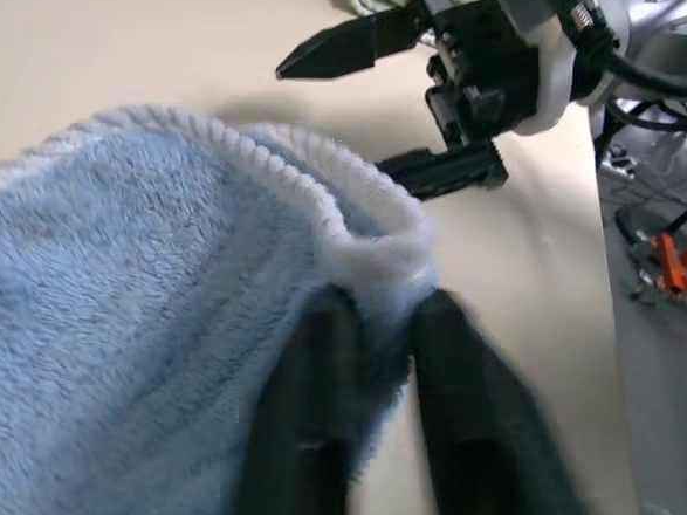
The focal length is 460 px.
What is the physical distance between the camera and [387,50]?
22.6 cm

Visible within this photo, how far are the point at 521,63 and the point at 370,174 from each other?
0.369ft

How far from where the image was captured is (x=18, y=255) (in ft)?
0.33

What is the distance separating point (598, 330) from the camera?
0.23 m

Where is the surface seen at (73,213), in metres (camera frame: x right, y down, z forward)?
(-0.065, -0.011, 0.108)

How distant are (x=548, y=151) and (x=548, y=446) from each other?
334 mm

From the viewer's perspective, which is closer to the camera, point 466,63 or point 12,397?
point 12,397

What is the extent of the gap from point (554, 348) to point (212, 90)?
0.22 metres

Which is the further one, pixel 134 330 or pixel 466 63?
pixel 466 63

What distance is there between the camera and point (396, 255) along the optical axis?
3.37 inches

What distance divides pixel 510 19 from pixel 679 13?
0.07m

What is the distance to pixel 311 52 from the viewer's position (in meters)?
0.21

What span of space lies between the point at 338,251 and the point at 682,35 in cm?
19.6

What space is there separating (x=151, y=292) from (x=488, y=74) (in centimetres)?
15.1

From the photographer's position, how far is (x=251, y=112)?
24.7 cm

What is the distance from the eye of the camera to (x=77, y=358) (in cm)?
10.3

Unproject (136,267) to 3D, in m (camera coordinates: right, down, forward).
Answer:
(-0.051, 0.002, 0.111)

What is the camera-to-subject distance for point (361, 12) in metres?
0.40

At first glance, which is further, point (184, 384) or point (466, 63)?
point (466, 63)

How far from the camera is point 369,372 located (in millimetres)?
79

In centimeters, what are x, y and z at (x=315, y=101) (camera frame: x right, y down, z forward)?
(-1.7, -9.4, 27.6)
